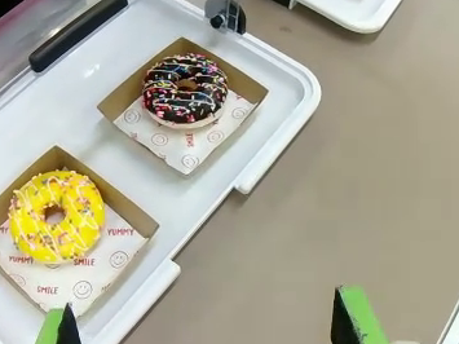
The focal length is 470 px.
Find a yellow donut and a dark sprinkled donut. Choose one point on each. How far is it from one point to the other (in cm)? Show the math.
Yellow donut: pixel (70, 190), depth: about 43.6 cm
Dark sprinkled donut: pixel (185, 87), depth: about 51.5 cm
Offset across the image: about 15.5 cm
Depth offset = 51.5 - 43.6 = 7.9 cm
Straight-line distance = sqrt(offset across the image^2 + depth offset^2) = sqrt(15.5^2 + 7.9^2) = 17.4 cm
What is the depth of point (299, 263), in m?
0.448
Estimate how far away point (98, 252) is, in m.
0.440
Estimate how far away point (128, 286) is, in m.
0.420
